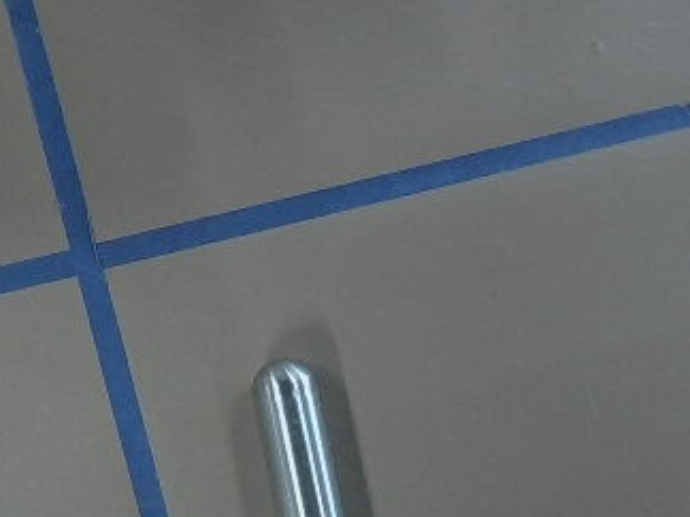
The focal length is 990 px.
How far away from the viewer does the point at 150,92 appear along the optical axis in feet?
1.20

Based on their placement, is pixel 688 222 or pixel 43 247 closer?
pixel 43 247

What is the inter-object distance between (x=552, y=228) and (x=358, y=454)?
0.11 m

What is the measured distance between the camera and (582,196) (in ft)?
1.25

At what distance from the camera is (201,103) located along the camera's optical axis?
36.7 cm

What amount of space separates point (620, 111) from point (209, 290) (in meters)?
0.17

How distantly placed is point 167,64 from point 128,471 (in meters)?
0.15

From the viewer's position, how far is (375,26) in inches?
14.80

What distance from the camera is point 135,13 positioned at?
0.37 m

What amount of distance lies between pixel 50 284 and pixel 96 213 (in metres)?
0.03

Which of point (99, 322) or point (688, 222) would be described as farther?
point (688, 222)

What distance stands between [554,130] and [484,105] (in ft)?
0.09

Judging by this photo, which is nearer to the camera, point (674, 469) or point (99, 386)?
point (99, 386)

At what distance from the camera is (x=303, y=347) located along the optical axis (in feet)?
1.21

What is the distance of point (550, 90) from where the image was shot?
0.38 m

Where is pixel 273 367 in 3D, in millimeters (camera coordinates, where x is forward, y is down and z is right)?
(352, 39, -26)

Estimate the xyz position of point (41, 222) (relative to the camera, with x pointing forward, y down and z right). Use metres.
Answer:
(0.358, -0.013, -0.109)

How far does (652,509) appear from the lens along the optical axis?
379 mm

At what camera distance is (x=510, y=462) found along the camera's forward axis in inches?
14.73

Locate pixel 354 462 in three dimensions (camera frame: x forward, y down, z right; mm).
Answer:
(367, 77, 4)

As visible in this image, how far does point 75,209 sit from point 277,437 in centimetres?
11.0
